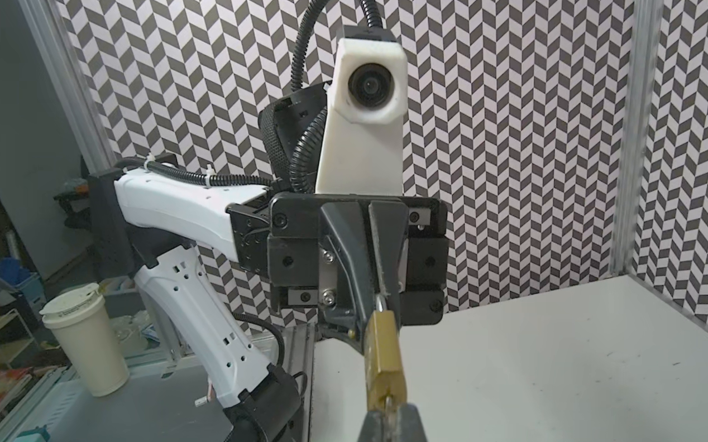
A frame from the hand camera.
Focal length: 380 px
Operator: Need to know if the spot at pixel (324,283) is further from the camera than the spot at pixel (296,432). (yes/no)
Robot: No.
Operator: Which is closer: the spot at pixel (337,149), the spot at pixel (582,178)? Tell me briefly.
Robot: The spot at pixel (337,149) is in front.
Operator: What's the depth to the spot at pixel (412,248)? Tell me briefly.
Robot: Depth: 21.7 cm.
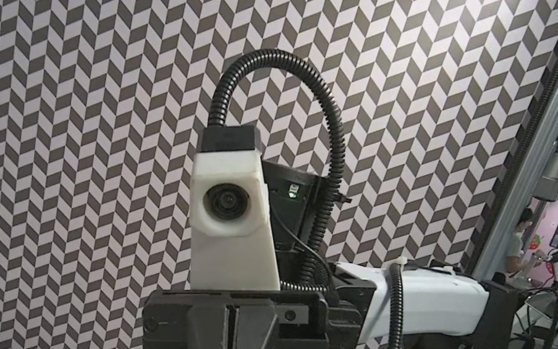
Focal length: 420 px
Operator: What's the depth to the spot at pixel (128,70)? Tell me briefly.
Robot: Depth: 69.2 cm.
